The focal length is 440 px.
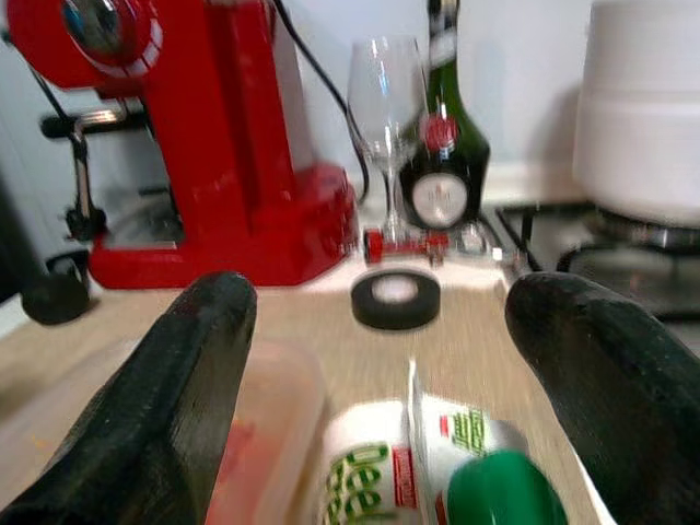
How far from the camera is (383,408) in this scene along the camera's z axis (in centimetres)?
14.2

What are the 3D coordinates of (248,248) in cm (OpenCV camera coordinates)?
(-9.0, -0.8, 39.1)

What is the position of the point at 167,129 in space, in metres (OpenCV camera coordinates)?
(-0.149, -0.105, 0.360)

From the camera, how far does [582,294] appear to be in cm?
7.9

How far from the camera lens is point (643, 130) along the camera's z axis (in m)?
0.329

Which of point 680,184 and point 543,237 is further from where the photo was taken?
point 543,237

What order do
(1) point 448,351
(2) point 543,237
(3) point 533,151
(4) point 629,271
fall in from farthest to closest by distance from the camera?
1. (3) point 533,151
2. (2) point 543,237
3. (4) point 629,271
4. (1) point 448,351

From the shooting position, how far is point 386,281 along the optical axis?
1.223 ft

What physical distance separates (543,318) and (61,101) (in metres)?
0.633

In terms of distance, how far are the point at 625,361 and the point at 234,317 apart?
65 mm

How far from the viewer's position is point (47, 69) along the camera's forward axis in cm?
34.7

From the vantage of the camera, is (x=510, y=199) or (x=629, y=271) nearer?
(x=629, y=271)

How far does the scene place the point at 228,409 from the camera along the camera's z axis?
8.0cm

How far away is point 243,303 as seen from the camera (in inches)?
3.53

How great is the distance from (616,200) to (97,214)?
498 mm

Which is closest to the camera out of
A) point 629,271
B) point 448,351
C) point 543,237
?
point 448,351

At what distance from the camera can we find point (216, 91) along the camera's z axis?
0.344m

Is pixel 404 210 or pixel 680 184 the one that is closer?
pixel 680 184

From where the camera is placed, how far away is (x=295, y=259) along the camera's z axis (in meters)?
0.391

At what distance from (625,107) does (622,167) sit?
0.150ft

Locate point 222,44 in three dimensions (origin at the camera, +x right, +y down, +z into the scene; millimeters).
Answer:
(-100, -167, 345)

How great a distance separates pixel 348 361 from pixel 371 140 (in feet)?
0.743

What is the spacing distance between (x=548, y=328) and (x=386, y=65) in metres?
0.361
